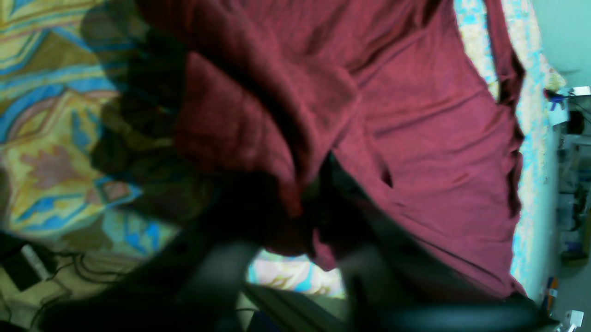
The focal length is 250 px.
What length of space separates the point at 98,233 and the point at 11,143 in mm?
42

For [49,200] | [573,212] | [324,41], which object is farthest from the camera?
[573,212]

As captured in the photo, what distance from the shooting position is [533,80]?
670 mm

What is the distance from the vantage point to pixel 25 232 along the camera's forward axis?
87 millimetres

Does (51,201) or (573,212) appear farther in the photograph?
(573,212)

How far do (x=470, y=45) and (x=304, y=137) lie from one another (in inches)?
15.54

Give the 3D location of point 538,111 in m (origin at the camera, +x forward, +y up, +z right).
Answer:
(0.724, 0.168, 0.697)

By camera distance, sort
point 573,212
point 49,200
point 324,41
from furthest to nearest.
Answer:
point 573,212 > point 324,41 > point 49,200

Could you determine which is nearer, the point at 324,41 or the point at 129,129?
the point at 129,129

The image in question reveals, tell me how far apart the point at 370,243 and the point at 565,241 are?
176.8 centimetres

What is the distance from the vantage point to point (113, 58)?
0.333 feet

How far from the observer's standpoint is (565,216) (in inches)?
42.99

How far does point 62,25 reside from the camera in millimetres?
92

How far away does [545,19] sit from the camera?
0.70 metres

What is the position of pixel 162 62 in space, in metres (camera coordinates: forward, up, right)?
(0.112, 0.048, -0.062)

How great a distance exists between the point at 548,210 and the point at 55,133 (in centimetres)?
131.7

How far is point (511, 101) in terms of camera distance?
0.43 meters

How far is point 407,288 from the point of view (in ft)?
0.17

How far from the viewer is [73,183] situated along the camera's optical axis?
0.309ft

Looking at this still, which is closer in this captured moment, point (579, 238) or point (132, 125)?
point (132, 125)

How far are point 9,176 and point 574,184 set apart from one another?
64.76 inches

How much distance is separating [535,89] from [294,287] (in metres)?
0.89

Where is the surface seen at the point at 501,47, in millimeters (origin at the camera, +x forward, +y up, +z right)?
(410, 202, 333)
